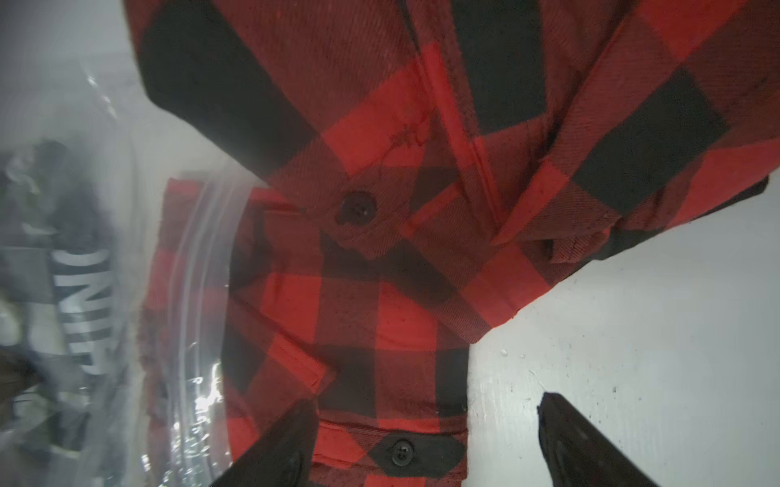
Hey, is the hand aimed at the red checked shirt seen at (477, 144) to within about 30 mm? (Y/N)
N.
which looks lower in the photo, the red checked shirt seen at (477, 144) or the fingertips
The fingertips.
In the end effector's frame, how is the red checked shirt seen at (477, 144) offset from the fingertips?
Right 26 mm, then up 74 mm, then forward 46 mm.
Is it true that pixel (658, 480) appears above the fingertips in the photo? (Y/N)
N.
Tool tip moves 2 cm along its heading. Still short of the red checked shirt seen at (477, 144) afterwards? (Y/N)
Y.
